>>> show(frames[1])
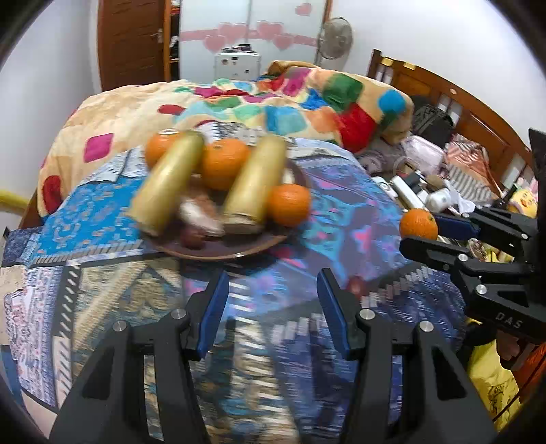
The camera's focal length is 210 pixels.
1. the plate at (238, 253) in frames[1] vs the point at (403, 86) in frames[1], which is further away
the point at (403, 86) in frames[1]
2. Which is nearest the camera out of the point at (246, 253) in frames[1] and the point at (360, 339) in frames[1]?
the point at (360, 339) in frames[1]
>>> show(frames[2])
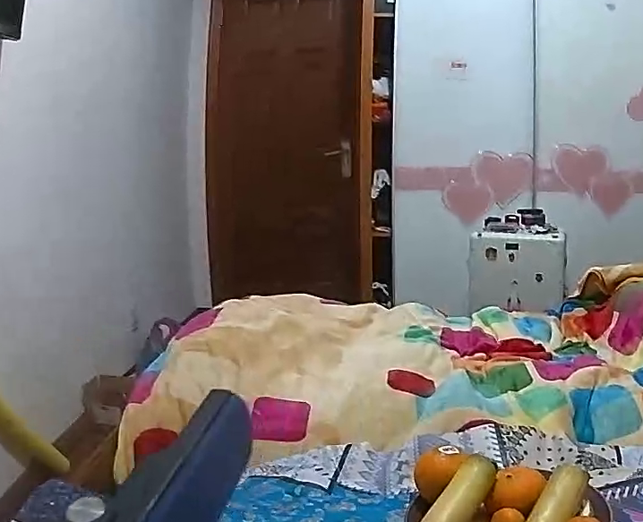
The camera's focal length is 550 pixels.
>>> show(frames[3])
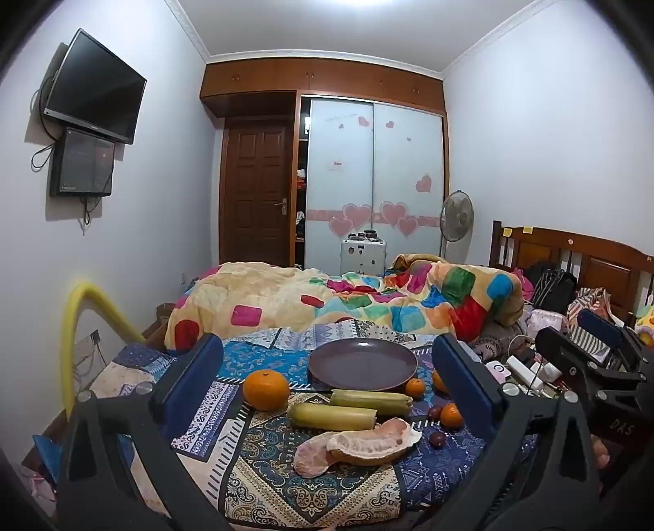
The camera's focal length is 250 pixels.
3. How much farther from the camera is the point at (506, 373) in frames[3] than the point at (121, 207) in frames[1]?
39.4 centimeters
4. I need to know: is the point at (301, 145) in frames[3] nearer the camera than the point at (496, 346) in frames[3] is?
no
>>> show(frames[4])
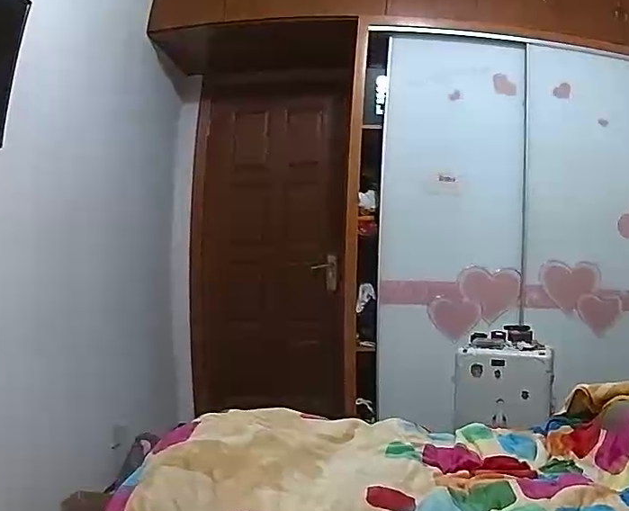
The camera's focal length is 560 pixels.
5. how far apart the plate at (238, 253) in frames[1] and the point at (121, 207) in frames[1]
roughly 17.0 centimeters
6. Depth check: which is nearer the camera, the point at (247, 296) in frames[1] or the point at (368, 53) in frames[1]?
the point at (247, 296) in frames[1]
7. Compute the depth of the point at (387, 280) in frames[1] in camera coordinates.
roughly 17.5 centimeters
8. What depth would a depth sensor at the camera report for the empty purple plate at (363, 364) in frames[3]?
roughly 42.8 centimeters
